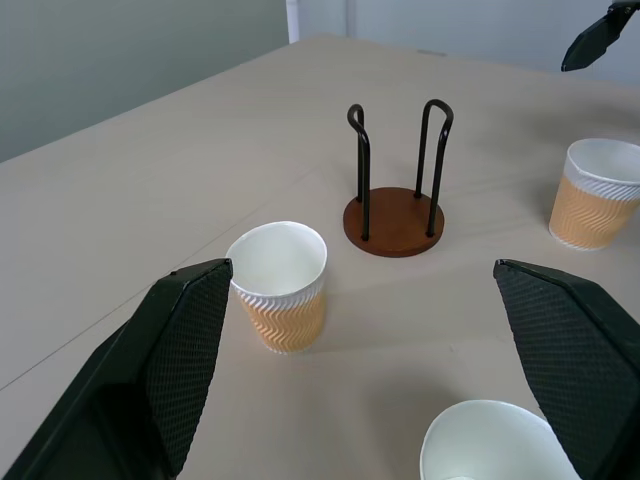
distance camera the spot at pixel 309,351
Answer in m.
0.318
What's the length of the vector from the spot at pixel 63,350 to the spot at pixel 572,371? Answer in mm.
382
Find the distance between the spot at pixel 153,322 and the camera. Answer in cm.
6.6
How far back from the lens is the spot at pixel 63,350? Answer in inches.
13.2
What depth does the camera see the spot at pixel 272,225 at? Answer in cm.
29.2
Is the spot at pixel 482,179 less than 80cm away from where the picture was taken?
yep
